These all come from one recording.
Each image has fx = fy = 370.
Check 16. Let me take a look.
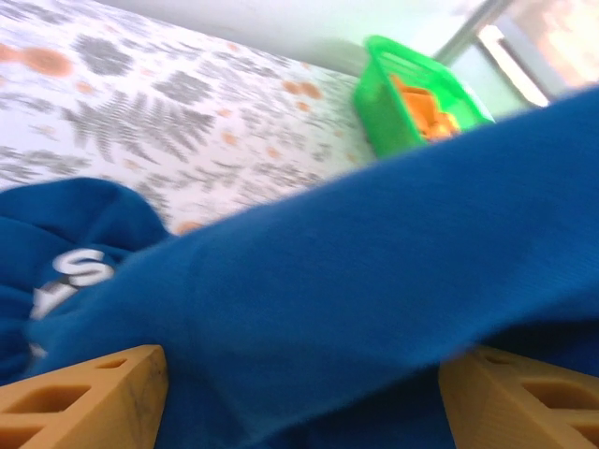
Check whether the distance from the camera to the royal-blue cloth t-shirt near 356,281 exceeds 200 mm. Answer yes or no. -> No.
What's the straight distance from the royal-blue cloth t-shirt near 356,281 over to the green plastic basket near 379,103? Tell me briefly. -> Somewhere around 536 mm.
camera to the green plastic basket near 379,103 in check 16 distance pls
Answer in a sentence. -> Its depth is about 557 mm.
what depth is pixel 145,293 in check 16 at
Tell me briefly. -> Estimated at 91 mm.
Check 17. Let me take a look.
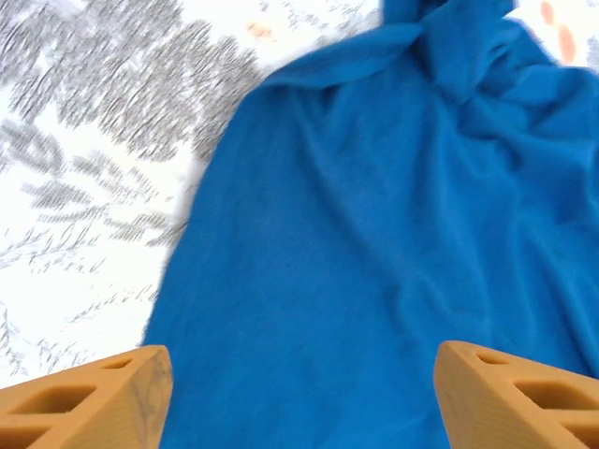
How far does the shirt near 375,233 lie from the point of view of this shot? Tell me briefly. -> 223 mm from the camera.
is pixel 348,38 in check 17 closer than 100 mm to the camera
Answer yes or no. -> No.
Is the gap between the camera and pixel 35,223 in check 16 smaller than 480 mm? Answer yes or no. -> Yes.
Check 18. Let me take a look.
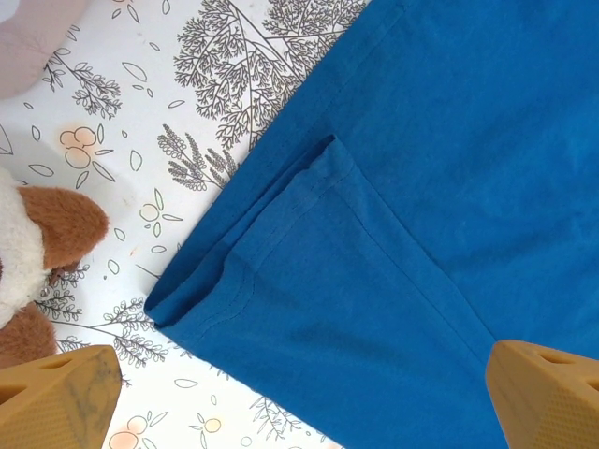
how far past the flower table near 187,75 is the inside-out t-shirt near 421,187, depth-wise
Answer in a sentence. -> That's about 43 mm.
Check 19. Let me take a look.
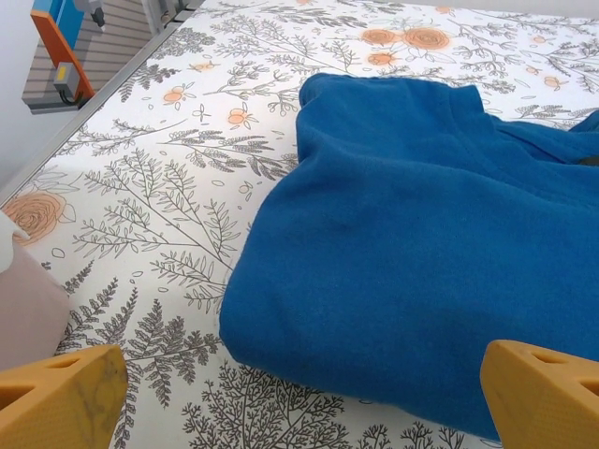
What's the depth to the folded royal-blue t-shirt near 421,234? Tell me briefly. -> Somewhere near 131 mm.
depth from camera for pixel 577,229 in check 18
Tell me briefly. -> 262 mm, roughly.
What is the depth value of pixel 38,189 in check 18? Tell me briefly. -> Approximately 131 mm.
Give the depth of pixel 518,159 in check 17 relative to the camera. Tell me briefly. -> Estimated at 292 mm.
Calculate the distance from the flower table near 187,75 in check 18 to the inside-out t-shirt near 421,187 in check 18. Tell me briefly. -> Best guess: 138 mm.
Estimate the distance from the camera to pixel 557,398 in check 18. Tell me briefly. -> About 70 mm from the camera.
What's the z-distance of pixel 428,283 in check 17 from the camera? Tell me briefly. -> Looks like 242 mm.
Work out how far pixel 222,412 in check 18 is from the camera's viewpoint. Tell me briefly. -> Around 194 mm.
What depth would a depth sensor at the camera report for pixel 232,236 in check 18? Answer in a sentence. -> It's 182 mm away.
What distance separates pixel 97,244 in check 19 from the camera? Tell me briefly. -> Roughly 191 mm.
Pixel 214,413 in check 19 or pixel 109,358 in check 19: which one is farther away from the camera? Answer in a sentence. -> I'd go with pixel 214,413 in check 19.
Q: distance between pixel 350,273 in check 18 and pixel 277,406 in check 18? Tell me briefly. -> Estimated: 85 mm.
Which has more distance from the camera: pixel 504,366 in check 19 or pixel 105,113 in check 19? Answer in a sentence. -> Pixel 105,113 in check 19 is more distant.
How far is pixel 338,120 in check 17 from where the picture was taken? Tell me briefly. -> Depth: 216 mm.
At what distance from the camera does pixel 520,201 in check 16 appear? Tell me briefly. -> Around 64 mm.
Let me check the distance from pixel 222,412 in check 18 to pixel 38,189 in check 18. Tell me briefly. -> Estimated: 139 mm.
